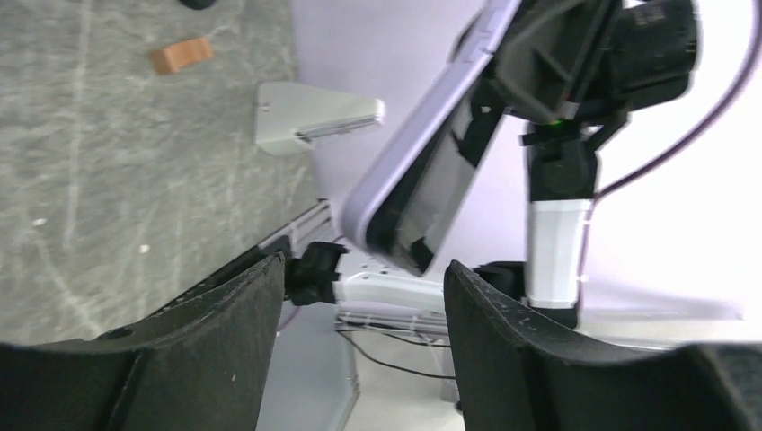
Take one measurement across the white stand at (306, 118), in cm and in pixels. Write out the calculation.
Real size ≈ 20.2 cm
Edge pixels: (256, 118), (382, 118)
Size in pixels = 382 - 256 = 126 px
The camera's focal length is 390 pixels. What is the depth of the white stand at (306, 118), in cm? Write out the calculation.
Depth = focal length * real size / size in pixels = 390 * 20.2 / 126 = 62.5 cm
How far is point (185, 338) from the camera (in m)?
0.073
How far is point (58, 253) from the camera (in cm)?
34.0
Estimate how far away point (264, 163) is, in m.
0.645
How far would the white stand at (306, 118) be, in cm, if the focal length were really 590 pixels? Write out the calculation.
Depth = focal length * real size / size in pixels = 590 * 20.2 / 126 = 94.6 cm
